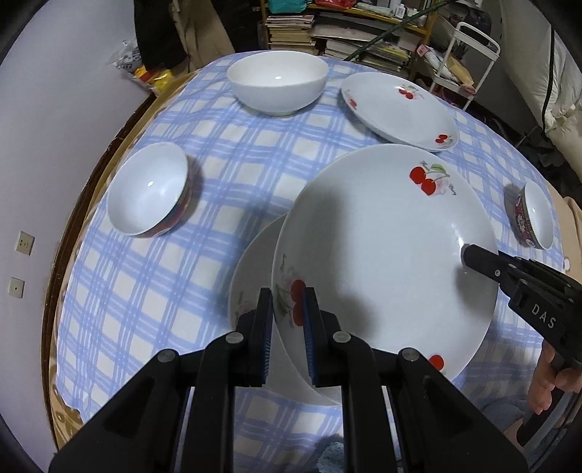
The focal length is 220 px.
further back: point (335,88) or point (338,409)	point (335,88)
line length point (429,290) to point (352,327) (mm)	69
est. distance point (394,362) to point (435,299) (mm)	108
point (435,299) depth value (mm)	143
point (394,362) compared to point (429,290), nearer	point (394,362)
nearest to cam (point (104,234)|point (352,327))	point (352,327)
